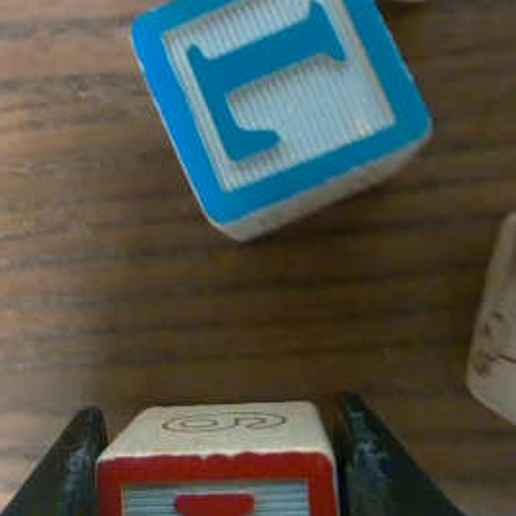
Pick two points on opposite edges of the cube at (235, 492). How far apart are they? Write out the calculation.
Real size ≈ 2.8 cm
Opposite edges: (99, 495), (336, 490)
Apparent size = √((336 − 99)² + (495 − 490)²) = 237 px
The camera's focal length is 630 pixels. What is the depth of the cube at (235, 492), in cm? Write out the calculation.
Depth = focal length × real size / apparent size = 630 × 2.8 / 237 = 7.4 cm
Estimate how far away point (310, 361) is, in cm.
10.5
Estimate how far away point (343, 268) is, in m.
0.105
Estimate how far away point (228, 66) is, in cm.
7.9
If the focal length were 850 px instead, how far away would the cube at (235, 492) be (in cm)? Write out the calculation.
Depth = focal length × real size / apparent size = 850 × 2.8 / 237 = 10.0 cm
